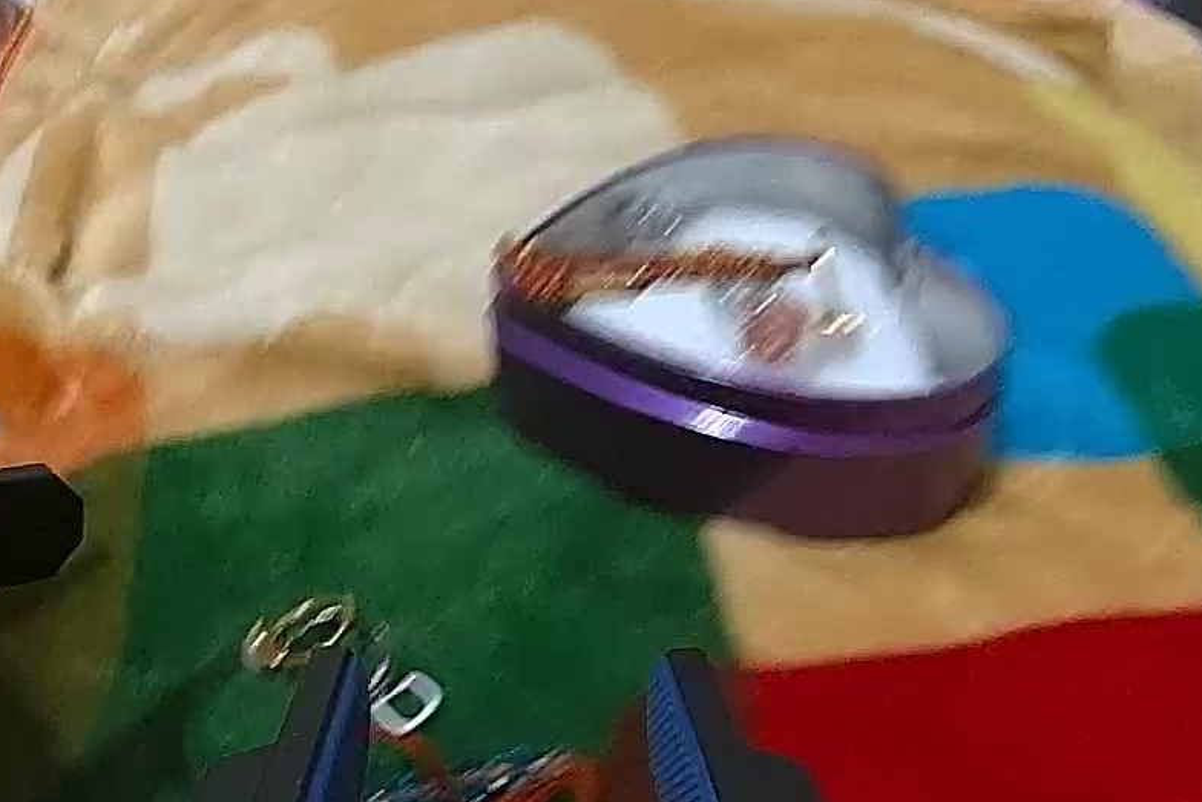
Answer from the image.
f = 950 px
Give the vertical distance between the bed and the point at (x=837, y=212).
About 0.6 in
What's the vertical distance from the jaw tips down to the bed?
About 1.0 in
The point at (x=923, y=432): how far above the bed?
About 0.9 in
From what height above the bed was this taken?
About 5.5 in
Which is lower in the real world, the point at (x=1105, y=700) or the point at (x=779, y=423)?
The point at (x=1105, y=700)
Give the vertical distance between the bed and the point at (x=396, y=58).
About 0.7 in
